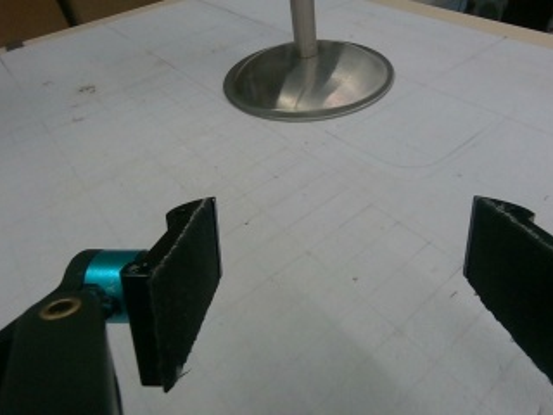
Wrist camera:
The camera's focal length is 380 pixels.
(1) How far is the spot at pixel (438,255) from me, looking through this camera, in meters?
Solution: Depth: 0.179 m.
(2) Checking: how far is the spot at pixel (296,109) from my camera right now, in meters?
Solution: Depth: 0.282 m.
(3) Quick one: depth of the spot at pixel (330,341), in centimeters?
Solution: It's roughly 15.6 cm from the lens.
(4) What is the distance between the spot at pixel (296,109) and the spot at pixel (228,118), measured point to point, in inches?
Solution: I'd say 2.1 in.
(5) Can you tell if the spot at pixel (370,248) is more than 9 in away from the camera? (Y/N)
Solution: N
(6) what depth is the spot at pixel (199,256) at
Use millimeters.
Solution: Estimated at 93 mm.
